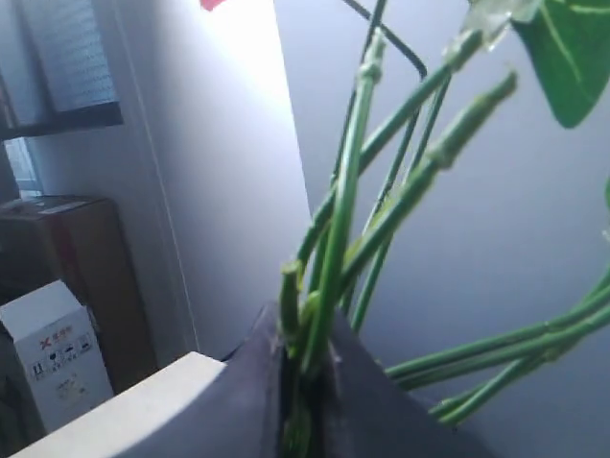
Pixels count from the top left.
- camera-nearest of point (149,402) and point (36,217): point (149,402)
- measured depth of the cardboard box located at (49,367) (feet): 5
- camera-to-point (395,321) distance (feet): 3
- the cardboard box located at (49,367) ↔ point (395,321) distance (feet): 4
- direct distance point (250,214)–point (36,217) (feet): 3
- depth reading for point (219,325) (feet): 5
